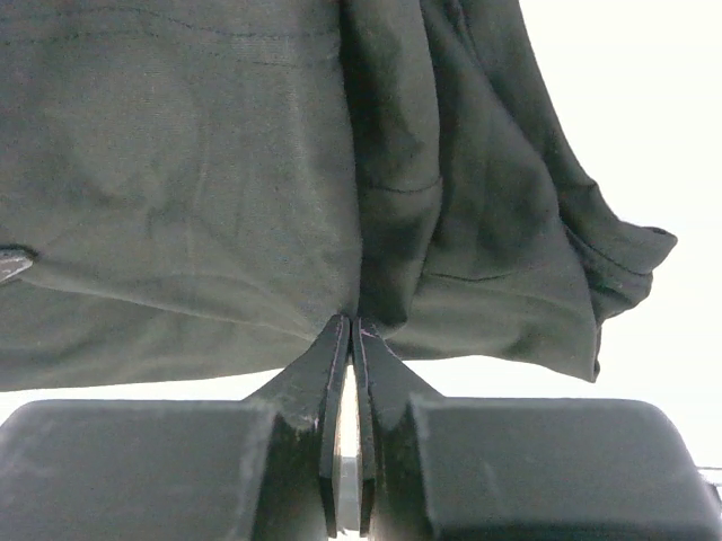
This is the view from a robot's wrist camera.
### What distance separates pixel (170, 230) from the camera? Answer in a sentence.
The z-distance from the camera to pixel (170, 230) is 0.182 metres.

### checking depth order, pixel (367, 218) or pixel (265, 81) nearer the camera? Answer in a sentence.
In the comparison between pixel (367, 218) and pixel (265, 81), the closer to the camera is pixel (265, 81).

### Let me know the depth of pixel (481, 174). Answer in a sentence.
Pixel (481, 174) is at a depth of 0.147 metres.

